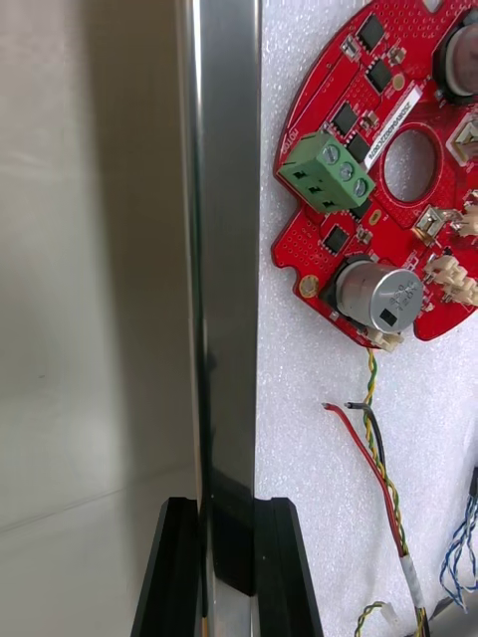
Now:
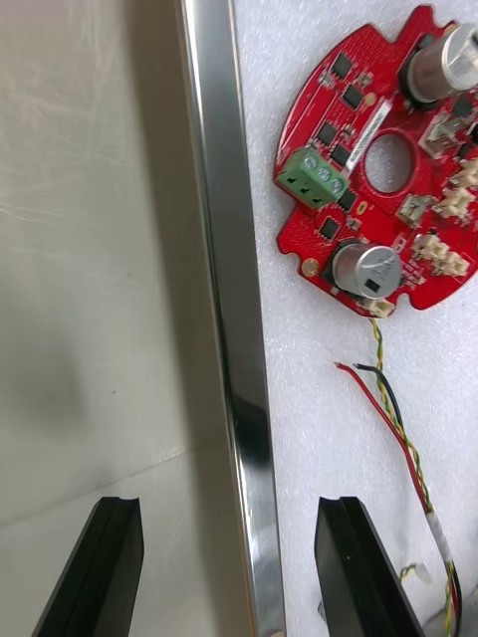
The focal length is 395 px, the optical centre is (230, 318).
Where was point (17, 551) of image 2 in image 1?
[81, 532]
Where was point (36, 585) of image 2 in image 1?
[92, 566]
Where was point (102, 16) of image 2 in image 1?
out of view
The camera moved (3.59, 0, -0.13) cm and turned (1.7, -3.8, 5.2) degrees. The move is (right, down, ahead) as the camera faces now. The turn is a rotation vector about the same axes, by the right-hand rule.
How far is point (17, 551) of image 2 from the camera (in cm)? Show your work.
In image 1: (81, 532)
Lens distortion: too large to triangulate
Depth ≈ 12.5 cm
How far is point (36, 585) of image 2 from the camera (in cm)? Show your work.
In image 1: (92, 566)
Lens distortion: too large to triangulate
Depth ≈ 13.1 cm
